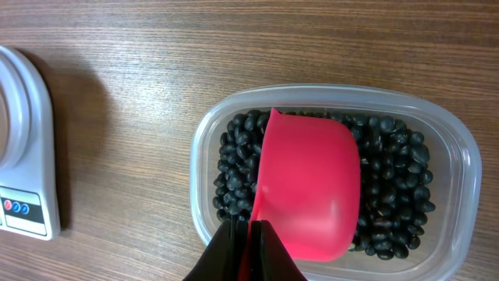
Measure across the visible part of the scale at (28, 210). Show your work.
Physical span ≈ 20.1 cm
Edge pixels: (30, 62), (30, 236)
Span in pixels = 236 - 62 = 174 px
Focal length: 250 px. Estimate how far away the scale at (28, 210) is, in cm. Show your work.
Distance from the camera = focal length * physical span / span in pixels = 250 * 20.1 / 174 = 28.9 cm
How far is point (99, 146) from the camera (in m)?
0.276
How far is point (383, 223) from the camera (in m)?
0.158
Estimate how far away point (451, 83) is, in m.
0.185
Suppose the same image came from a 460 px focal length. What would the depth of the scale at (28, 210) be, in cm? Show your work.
Distance from the camera = focal length * physical span / span in pixels = 460 * 20.1 / 174 = 53.1 cm
